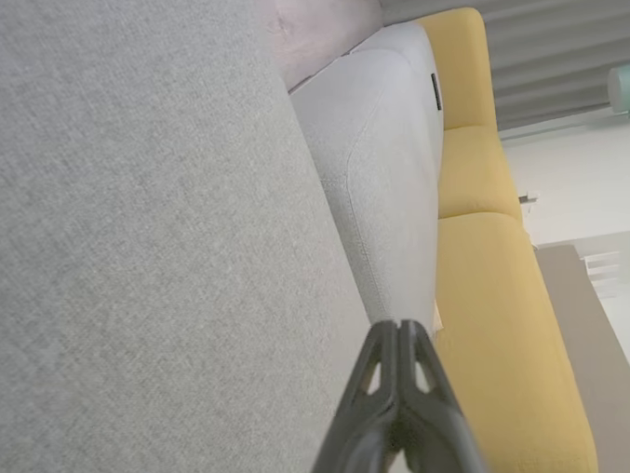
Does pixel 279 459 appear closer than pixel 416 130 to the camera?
Yes

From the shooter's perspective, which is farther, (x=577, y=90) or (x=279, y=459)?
(x=577, y=90)

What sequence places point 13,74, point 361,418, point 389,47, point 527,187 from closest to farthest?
point 361,418, point 13,74, point 389,47, point 527,187

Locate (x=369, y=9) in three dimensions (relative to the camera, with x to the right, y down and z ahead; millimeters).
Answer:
(349, -1392, 2960)

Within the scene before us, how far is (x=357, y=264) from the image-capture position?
0.684 meters

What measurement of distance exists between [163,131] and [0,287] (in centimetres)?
10.1

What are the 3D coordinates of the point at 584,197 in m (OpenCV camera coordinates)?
(1.377, -0.212, 2.178)

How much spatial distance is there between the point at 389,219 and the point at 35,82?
0.611 m

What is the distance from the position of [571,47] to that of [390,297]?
3399mm

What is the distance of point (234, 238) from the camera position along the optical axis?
252 millimetres

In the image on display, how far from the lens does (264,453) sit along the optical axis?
0.768 ft

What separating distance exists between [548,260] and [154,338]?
1.961 metres

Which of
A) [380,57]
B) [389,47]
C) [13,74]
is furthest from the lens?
[389,47]

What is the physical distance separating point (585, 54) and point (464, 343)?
314.5cm

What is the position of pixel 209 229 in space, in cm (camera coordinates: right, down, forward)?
(-5.0, -0.3, 23.4)

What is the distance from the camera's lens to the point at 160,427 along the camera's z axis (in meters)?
0.179

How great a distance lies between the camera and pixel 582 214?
2037 millimetres

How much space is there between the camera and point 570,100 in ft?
11.104

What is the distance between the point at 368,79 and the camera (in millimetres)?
1096

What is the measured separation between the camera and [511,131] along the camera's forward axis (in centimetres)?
347.9

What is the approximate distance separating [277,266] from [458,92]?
9.029 feet

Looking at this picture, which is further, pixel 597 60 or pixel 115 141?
pixel 597 60

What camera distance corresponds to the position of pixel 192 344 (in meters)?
0.204
